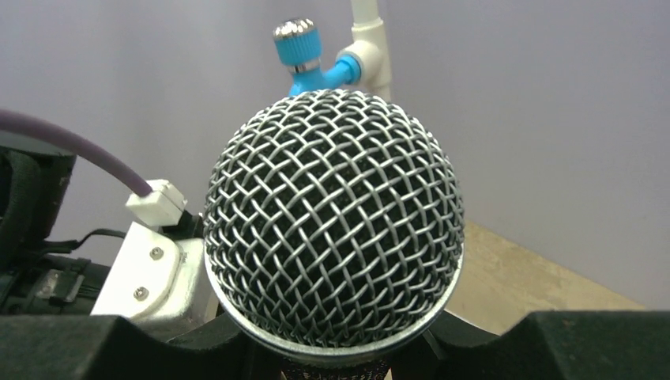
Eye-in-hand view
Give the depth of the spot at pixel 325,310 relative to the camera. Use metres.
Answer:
0.063 m
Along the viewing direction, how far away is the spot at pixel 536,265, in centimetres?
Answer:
63.6 cm
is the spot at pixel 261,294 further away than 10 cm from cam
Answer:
no
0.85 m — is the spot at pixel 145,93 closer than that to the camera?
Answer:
yes
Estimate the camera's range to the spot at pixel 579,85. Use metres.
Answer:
0.464 m
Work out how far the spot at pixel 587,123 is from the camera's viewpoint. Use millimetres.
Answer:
479 mm
